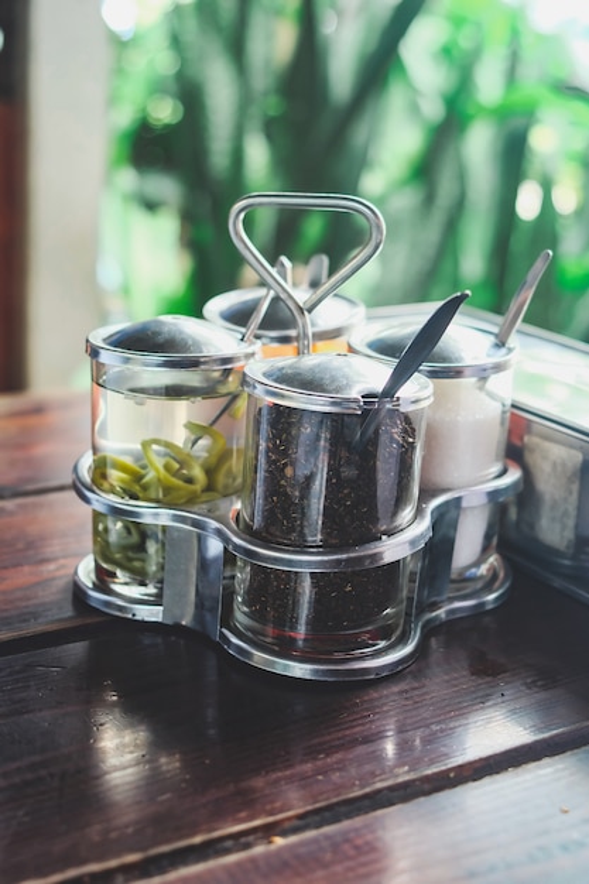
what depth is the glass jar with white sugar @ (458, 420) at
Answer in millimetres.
606 millimetres
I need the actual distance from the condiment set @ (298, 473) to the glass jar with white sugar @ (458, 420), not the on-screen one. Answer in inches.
3.3 inches
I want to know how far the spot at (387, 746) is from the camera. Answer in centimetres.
53.3 centimetres
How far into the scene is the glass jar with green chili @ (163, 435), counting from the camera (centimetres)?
59.7 centimetres
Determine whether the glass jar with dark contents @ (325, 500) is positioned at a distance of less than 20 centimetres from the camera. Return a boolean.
false
